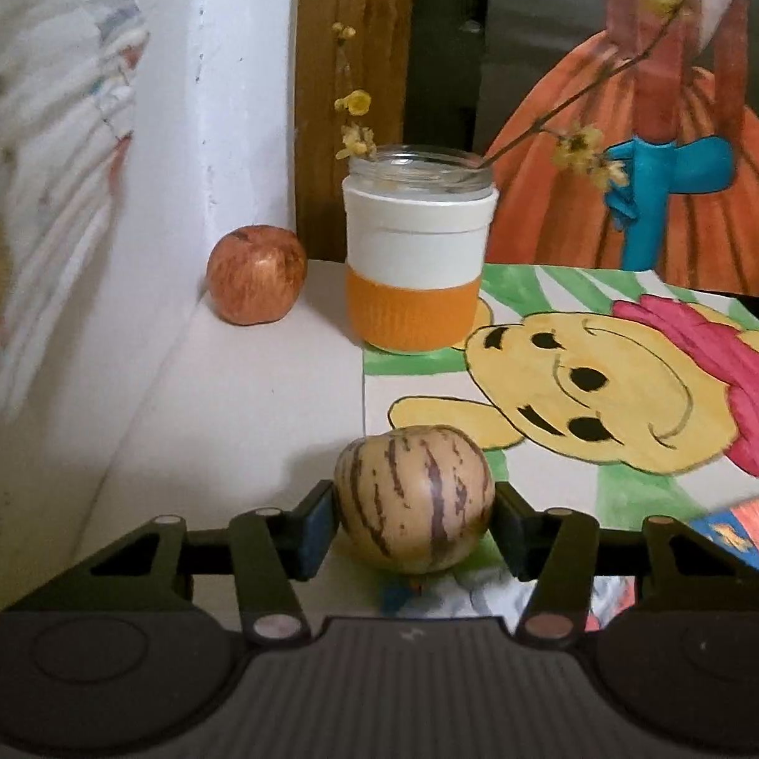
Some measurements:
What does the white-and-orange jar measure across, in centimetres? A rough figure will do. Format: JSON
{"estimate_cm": 7}
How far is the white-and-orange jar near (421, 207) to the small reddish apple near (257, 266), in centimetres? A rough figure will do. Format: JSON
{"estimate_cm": 10}
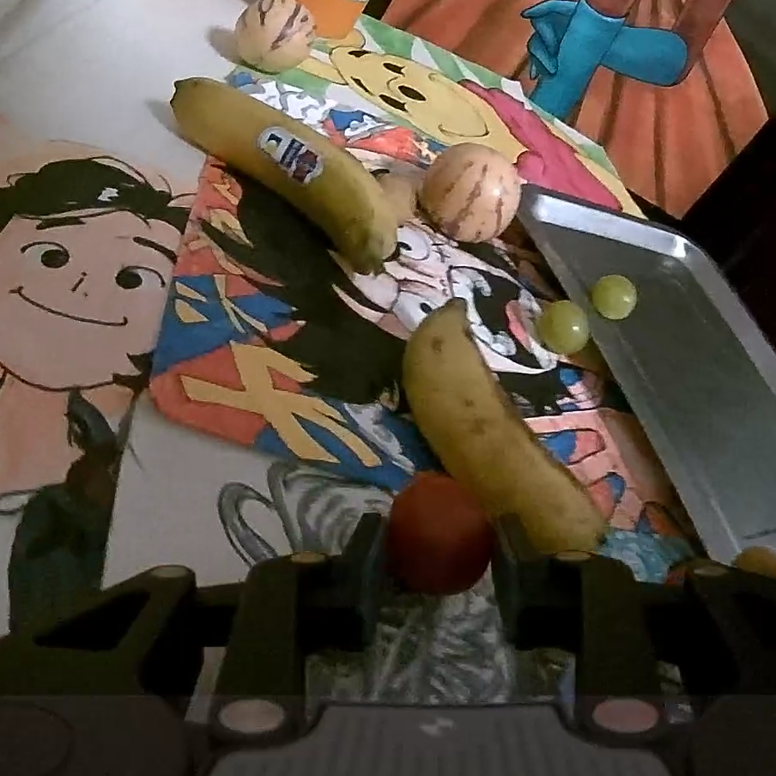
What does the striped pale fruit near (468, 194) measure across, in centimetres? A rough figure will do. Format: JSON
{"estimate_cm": 5}
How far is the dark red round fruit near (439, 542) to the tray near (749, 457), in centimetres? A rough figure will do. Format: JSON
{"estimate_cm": 27}
